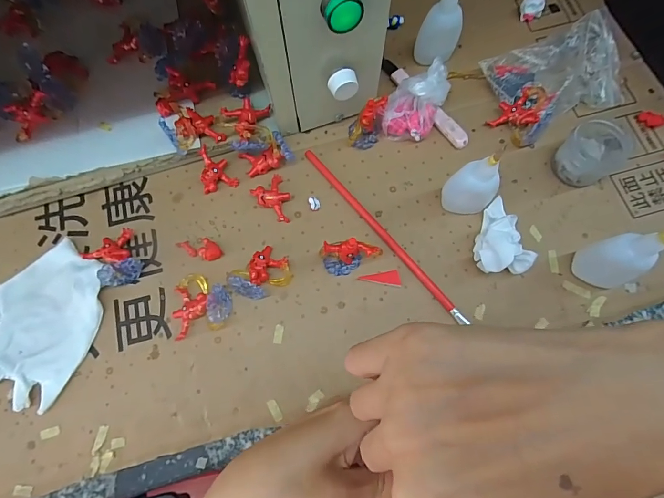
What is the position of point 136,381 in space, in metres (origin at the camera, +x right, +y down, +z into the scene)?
(-0.174, 0.118, 0.339)

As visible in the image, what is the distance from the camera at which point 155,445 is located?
12.79 inches

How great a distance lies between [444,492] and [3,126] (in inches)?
19.80

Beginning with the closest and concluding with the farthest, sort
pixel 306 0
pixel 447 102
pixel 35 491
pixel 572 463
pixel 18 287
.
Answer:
pixel 572 463
pixel 306 0
pixel 35 491
pixel 18 287
pixel 447 102

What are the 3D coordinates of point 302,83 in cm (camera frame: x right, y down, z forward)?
(-2.7, -15.1, 34.6)

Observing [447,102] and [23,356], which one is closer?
[23,356]

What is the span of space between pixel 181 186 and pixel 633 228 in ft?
1.486

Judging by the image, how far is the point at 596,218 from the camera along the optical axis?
0.375 metres

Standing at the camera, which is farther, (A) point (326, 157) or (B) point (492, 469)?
(A) point (326, 157)

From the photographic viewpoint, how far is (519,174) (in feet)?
1.289

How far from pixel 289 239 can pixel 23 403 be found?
0.272 metres

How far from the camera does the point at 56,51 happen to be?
40.5 centimetres

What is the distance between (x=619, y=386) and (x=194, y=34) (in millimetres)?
463

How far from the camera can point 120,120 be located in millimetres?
396

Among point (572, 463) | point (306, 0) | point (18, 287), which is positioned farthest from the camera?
point (18, 287)

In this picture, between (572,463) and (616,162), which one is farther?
(616,162)

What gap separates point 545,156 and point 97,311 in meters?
0.469

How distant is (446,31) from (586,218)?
0.238 meters

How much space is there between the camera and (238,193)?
39.0 cm

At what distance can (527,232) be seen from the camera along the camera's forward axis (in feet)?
1.228

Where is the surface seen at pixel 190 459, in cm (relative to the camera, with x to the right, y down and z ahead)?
(-12.2, 18.2, 32.9)

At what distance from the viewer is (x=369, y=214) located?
379 mm

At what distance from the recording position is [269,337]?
34.7cm
